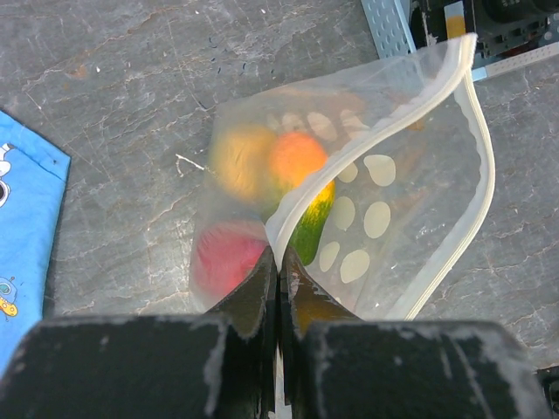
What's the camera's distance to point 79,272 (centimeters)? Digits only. 36.5
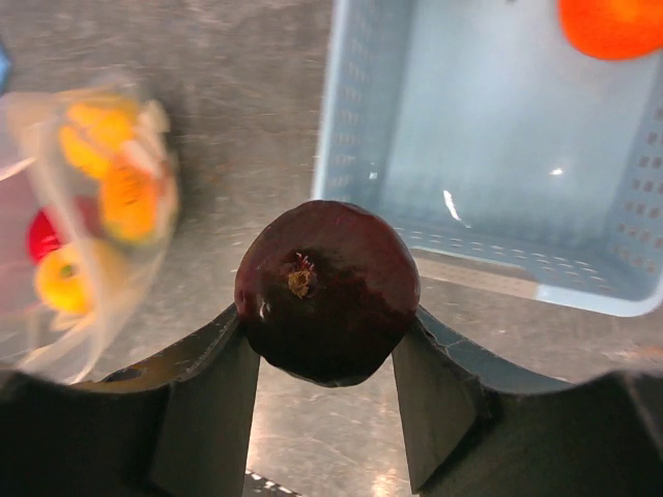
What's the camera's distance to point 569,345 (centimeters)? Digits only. 32.0
